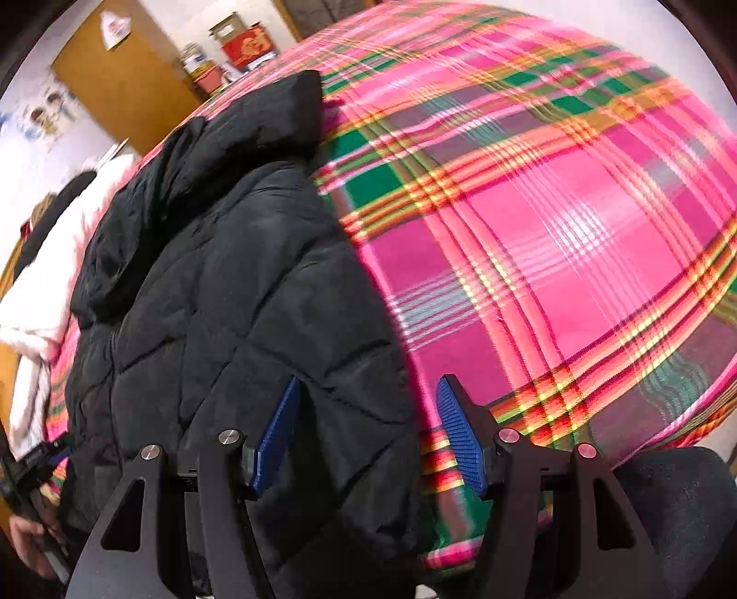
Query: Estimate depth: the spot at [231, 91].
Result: 698 mm
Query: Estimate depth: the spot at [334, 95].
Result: 295 mm
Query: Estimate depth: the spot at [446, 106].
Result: 197 mm
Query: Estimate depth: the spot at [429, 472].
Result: 107 mm
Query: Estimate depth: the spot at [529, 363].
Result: 110 mm
